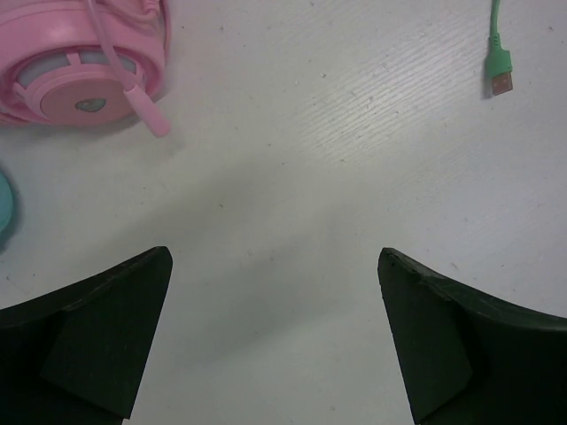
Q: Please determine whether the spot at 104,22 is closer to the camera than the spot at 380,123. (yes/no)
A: yes
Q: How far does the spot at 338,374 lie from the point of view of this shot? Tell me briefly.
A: It's about 29.3 centimeters away.
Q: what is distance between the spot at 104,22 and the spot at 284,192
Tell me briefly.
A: Just about 15.4 centimeters.
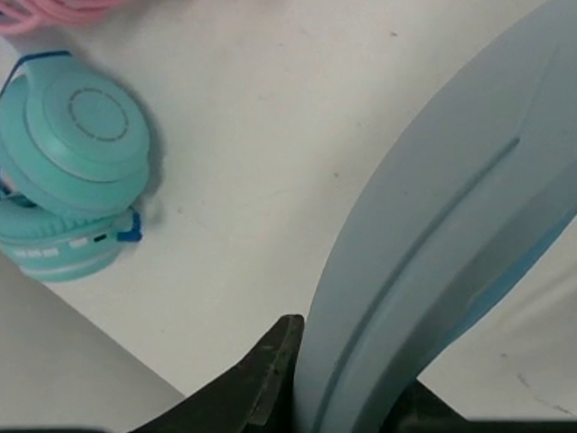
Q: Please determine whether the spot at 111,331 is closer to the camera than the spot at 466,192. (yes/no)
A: no
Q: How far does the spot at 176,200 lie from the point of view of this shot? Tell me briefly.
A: It's about 40.6 centimeters away.
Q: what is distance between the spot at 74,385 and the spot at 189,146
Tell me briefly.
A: Just about 32.8 centimeters.
